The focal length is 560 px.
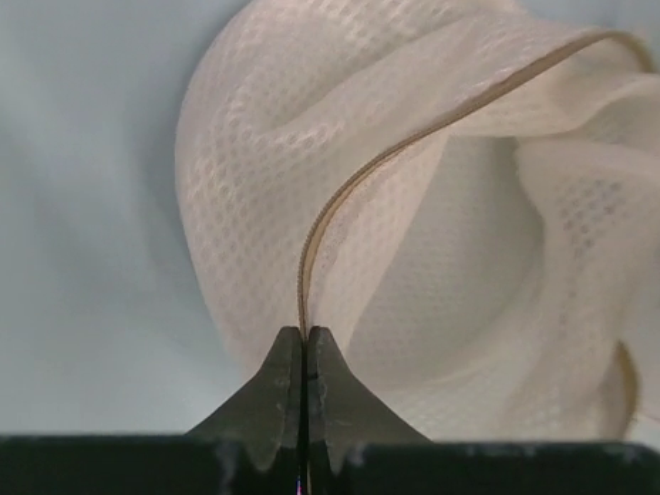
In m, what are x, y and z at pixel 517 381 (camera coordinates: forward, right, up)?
(0.216, 0.073, -0.052)

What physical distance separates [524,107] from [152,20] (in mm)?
123

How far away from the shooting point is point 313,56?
180 millimetres

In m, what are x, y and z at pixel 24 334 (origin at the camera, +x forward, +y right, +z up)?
(0.183, -0.104, -0.030)

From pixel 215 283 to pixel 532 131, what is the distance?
0.388ft

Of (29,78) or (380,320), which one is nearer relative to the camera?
(29,78)

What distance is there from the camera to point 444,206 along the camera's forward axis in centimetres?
21.2

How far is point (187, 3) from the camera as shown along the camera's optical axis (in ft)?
0.600

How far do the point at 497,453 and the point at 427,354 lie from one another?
18.9 centimetres

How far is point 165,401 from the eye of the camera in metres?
0.201

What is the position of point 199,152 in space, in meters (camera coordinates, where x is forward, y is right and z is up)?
(0.167, -0.039, 0.028)

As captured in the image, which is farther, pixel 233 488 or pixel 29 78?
pixel 29 78

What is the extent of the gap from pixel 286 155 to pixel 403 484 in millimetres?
138

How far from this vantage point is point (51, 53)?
0.173m

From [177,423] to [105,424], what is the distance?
25 mm

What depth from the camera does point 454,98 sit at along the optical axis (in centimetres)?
16.6

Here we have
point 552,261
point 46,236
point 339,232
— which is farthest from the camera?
point 552,261

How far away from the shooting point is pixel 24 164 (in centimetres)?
17.6

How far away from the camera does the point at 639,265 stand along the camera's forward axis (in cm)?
19.7

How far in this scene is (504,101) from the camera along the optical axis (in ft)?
0.587

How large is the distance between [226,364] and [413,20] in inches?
5.42

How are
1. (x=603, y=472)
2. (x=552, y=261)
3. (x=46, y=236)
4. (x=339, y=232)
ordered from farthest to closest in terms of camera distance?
(x=552, y=261)
(x=46, y=236)
(x=339, y=232)
(x=603, y=472)

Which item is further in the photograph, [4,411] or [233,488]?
[4,411]
